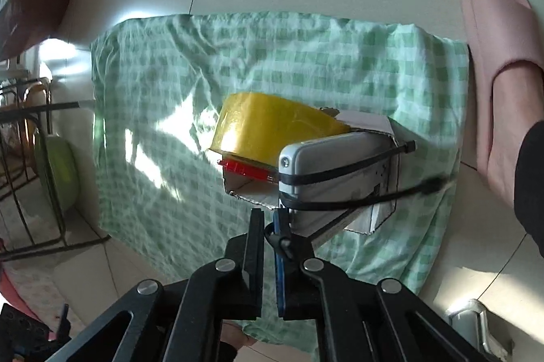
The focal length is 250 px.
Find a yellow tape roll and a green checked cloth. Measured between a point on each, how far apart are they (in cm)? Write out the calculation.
Yellow tape roll: at (257, 124), depth ≈ 16.1 cm
Green checked cloth: at (165, 75), depth ≈ 38.1 cm
Gap across the image ≈ 20.1 cm
Depth gap = 38.1 - 16.1 = 22.0 cm
Total distance = √(gap across the image² + depth gap²) = √(20.1² + 22.0²) = 29.8 cm
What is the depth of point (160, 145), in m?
0.428
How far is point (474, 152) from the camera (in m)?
0.214
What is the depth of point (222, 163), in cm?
24.5
